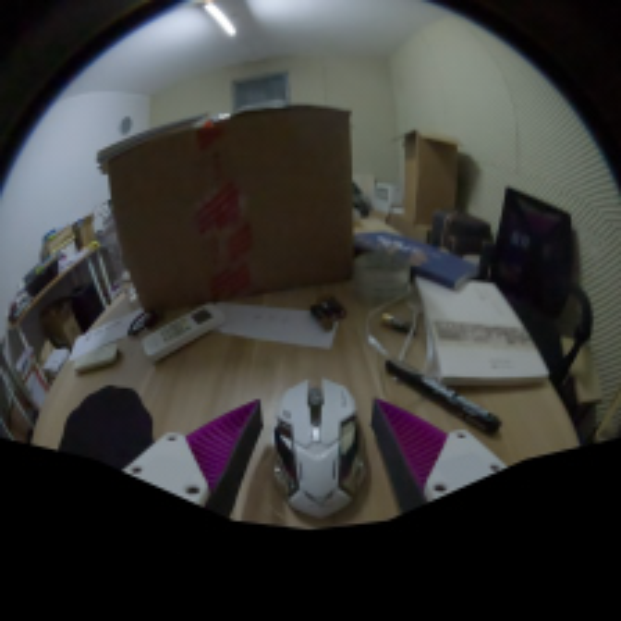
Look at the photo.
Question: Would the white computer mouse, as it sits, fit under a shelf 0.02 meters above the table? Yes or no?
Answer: No

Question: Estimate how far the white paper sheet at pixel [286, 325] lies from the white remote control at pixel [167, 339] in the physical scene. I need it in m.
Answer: Around 0.177 meters.

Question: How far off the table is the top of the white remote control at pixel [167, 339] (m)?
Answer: It reaches 0.019 meters.

